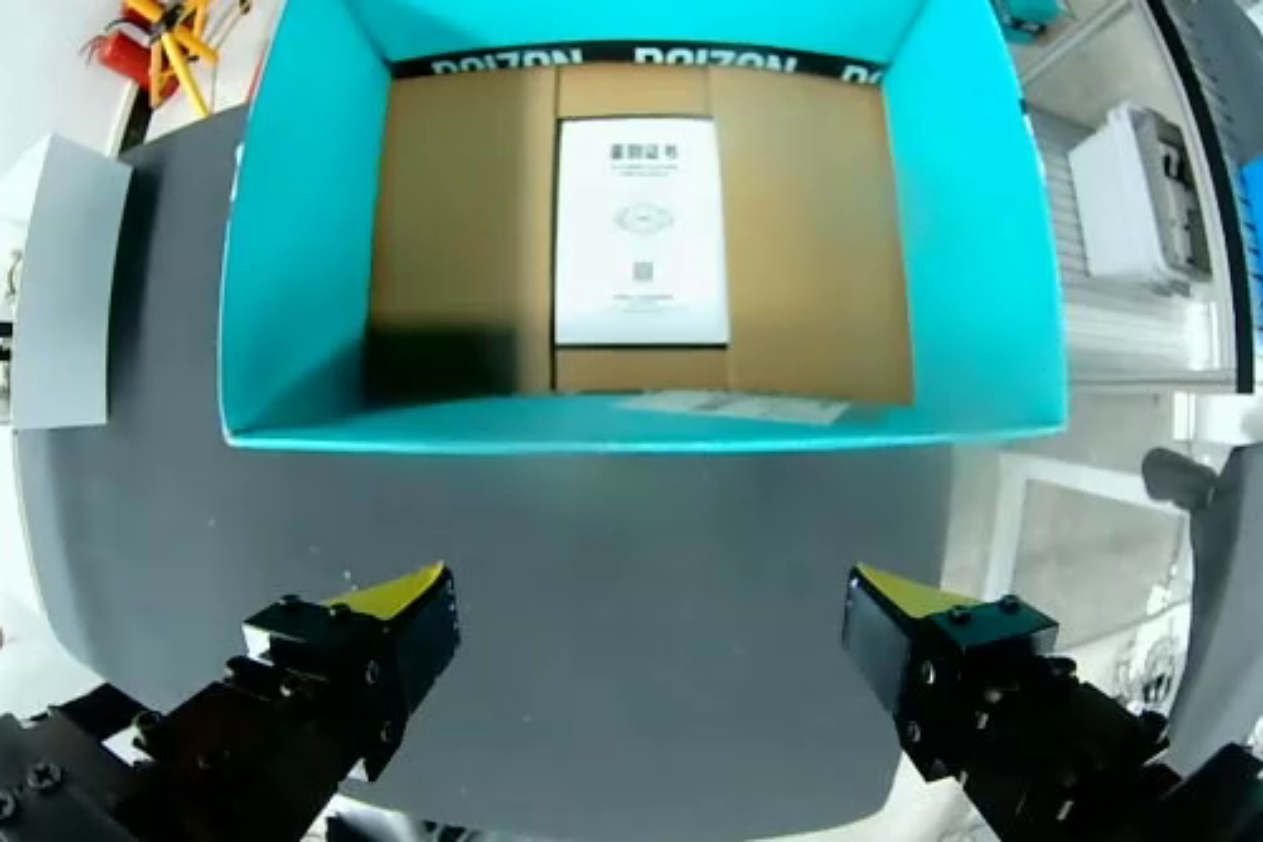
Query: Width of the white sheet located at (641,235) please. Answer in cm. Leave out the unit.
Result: 11.1
